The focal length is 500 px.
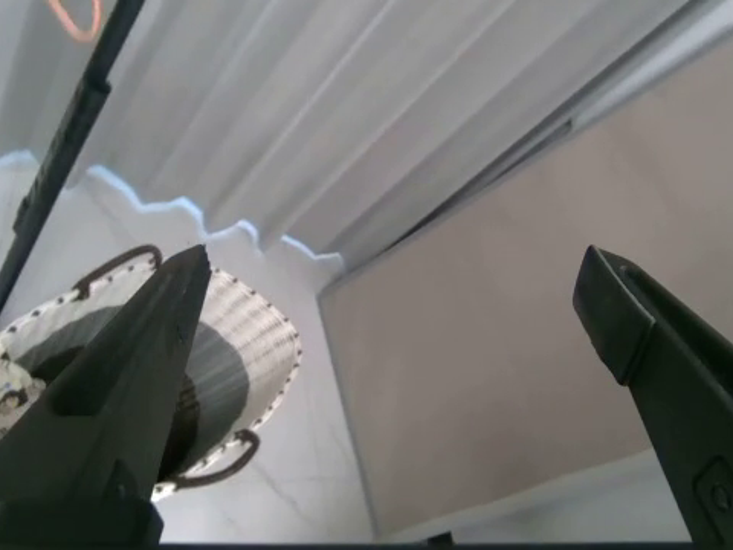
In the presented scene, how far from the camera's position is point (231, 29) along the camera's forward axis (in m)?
1.066

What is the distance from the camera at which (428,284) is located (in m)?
1.494

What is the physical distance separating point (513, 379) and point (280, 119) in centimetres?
90.1

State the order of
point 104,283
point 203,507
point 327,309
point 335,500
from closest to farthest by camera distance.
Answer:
1. point 104,283
2. point 203,507
3. point 335,500
4. point 327,309

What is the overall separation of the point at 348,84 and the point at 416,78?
16.9 centimetres

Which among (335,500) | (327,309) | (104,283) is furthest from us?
(327,309)

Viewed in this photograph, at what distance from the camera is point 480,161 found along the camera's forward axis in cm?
149.4

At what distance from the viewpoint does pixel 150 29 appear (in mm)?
1034

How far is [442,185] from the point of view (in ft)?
5.205

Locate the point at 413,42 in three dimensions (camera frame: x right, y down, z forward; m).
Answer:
(0.109, -0.545, 1.157)

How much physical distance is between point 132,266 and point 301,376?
89.2 cm

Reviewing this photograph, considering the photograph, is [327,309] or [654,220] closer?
[654,220]

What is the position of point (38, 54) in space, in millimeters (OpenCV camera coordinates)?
(-686, -463, 1012)

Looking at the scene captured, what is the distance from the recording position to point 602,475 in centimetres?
109.7

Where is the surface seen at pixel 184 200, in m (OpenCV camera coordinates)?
(-0.557, -0.226, 1.498)

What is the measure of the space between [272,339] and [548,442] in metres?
0.712

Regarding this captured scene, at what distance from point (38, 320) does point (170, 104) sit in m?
0.726

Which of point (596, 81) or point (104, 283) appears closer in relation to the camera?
point (104, 283)

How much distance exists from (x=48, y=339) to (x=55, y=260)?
473 mm

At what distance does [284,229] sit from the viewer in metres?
1.628

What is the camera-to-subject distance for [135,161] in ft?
4.350

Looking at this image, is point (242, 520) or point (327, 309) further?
point (327, 309)

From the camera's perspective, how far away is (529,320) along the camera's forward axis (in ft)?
4.185
